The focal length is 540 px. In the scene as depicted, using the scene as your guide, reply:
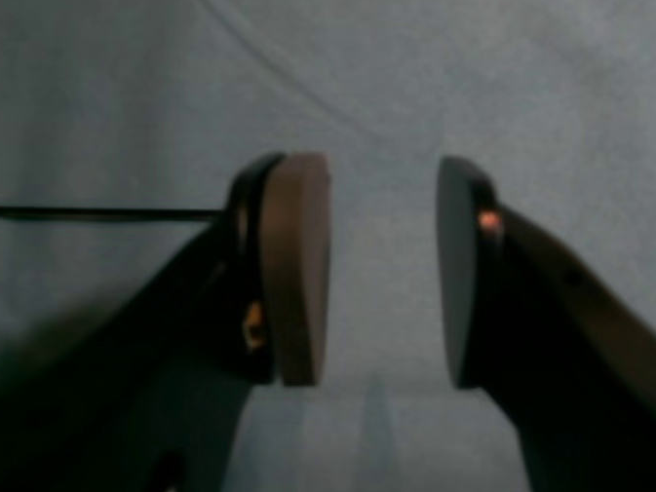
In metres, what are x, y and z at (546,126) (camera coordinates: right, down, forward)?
(0.080, -0.044, 0.188)

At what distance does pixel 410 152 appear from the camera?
18.9 cm

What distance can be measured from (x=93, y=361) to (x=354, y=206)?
0.130m

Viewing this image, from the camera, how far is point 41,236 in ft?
0.615

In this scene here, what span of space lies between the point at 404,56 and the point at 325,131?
4.0 cm

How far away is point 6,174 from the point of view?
0.189 metres

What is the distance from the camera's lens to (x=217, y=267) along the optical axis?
8.3 centimetres

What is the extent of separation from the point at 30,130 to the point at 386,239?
127 mm

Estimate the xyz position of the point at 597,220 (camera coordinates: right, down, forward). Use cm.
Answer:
(9.7, -0.9, 18.5)

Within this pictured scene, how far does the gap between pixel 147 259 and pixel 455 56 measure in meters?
0.131

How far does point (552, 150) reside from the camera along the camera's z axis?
0.187 m

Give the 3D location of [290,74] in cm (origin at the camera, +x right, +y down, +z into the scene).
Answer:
(-1.3, -6.2, 19.1)

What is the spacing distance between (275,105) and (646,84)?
139 mm

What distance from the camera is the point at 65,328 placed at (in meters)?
0.185

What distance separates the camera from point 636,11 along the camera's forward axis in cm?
19.1

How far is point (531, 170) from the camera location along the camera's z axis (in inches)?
7.36

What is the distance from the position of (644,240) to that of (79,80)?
0.208m

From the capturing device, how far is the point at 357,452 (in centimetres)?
18.3
